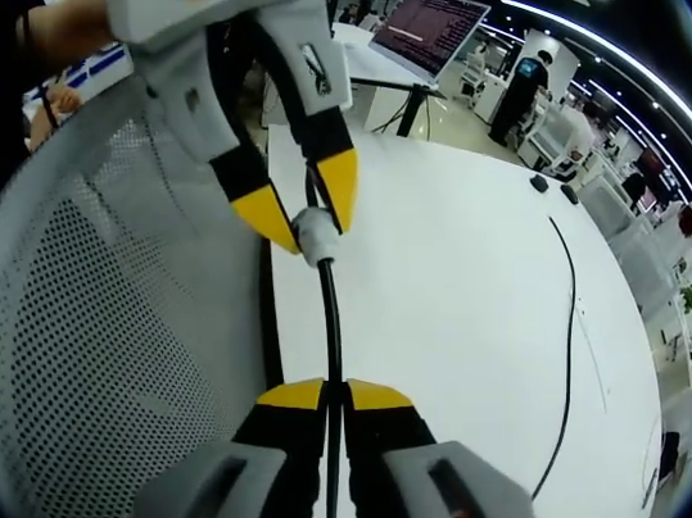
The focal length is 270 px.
camera-to-pixel (290,291) distance ... 0.291 meters
range offset pixel (534,455) behind pixel (200,142) ... 0.127 meters
more distant of pixel (338,55) / pixel (478,426) ... pixel (478,426)
real distance pixel (500,468) to pixel (406,280) ... 0.277 meters
pixel (500,468) depth ... 0.209 meters
pixel (406,280) z distance from camera ... 0.338 meters
